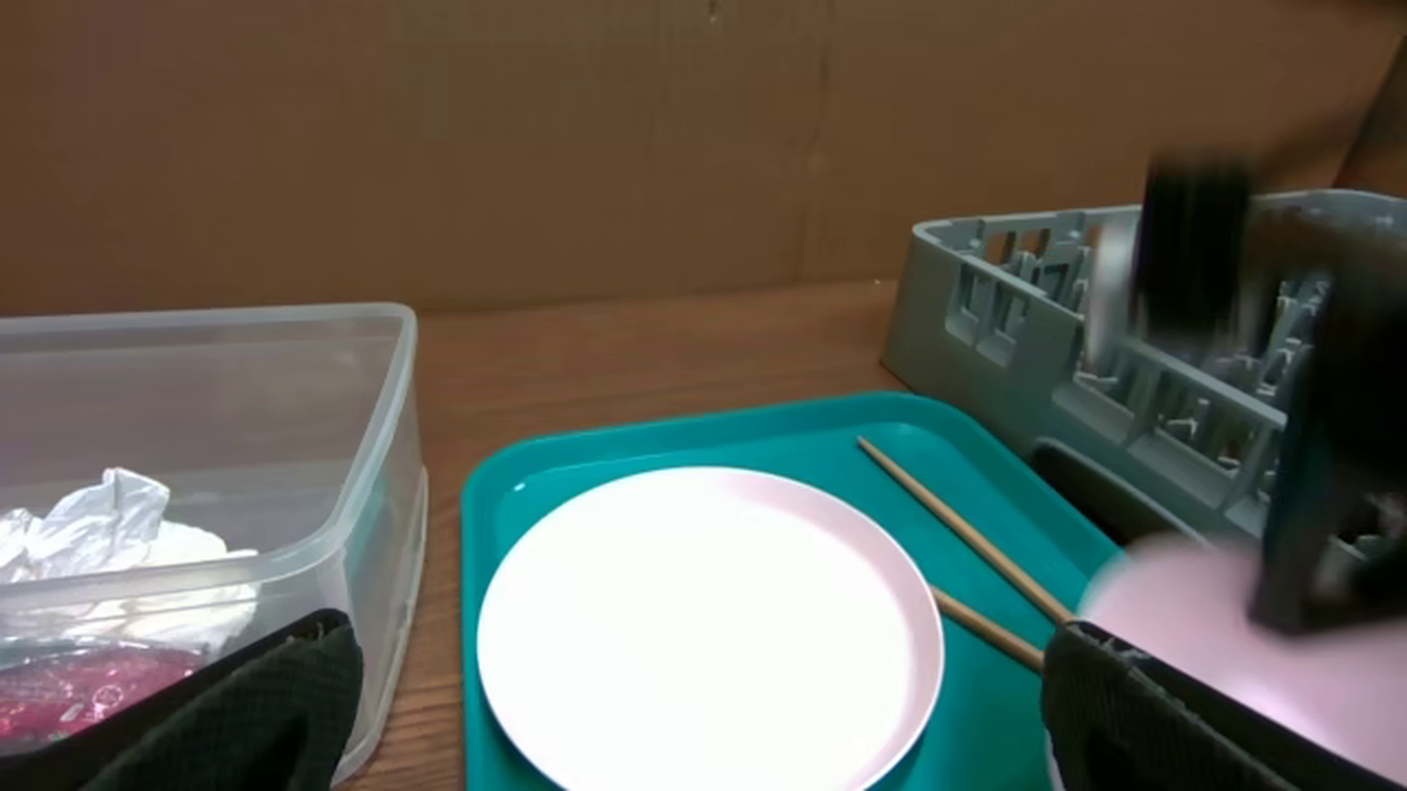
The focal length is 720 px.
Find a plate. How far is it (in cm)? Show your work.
Pixel: (711, 633)
Endpoints: (480, 629), (939, 629)
Span in the image = 939 - 480 = 459 px
Real span ~ 18.4 cm
Depth = focal length * real span / span in the image = 720 * 18.4 / 459 = 28.9 cm
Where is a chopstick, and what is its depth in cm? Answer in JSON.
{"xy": [983, 548], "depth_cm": 35.5}
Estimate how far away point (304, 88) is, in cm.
48.9
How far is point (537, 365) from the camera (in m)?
0.520
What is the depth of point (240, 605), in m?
0.198
